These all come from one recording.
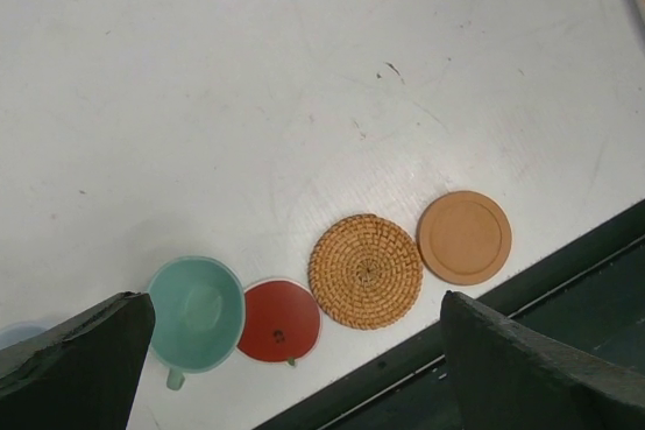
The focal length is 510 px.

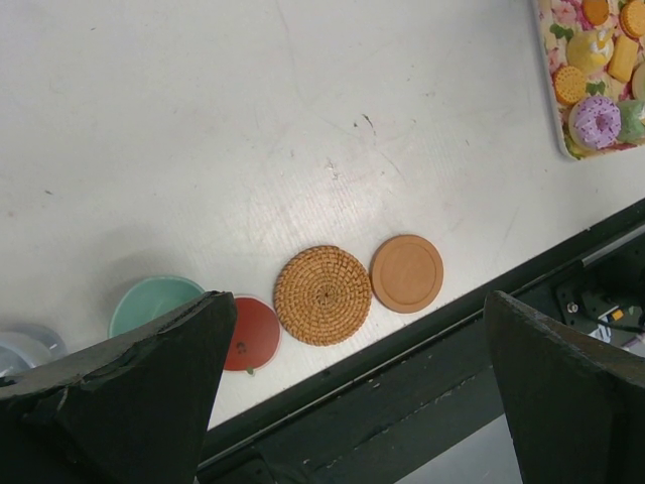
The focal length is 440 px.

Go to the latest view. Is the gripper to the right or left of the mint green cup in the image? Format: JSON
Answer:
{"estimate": "right"}
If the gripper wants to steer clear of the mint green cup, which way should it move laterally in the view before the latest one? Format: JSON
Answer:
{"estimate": "right"}
